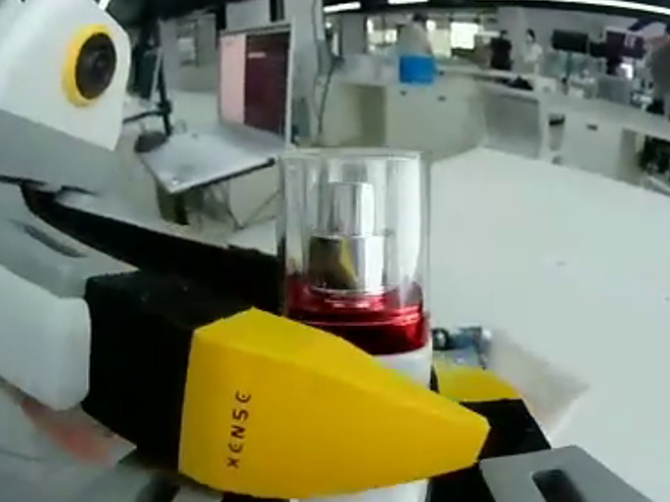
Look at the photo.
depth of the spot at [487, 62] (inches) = 174.6
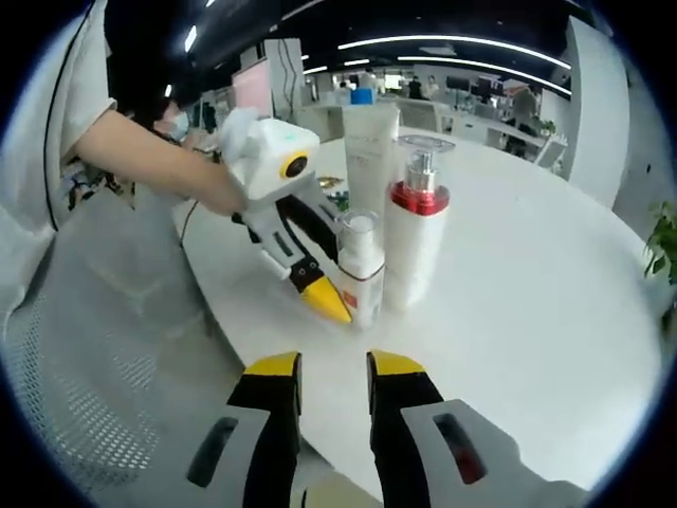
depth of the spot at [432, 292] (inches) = 9.3
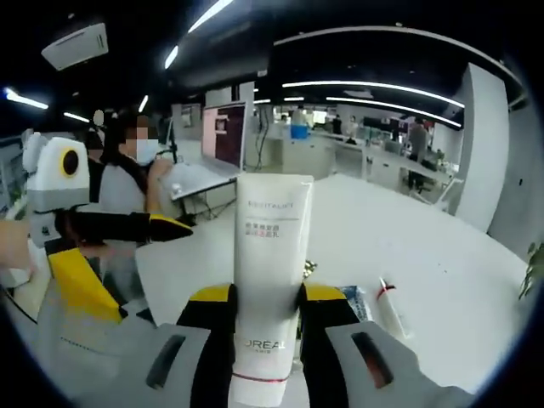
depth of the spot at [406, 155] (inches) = 117.7
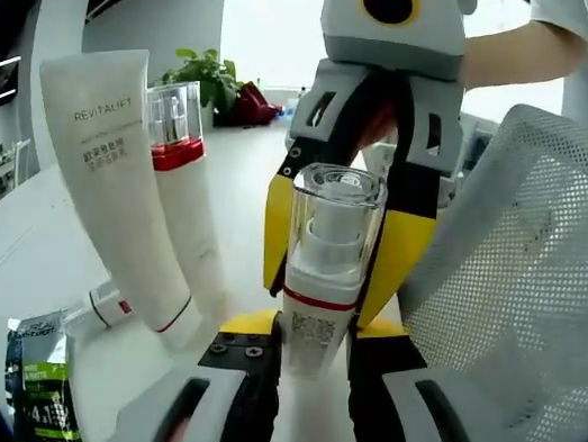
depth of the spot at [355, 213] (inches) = 2.4
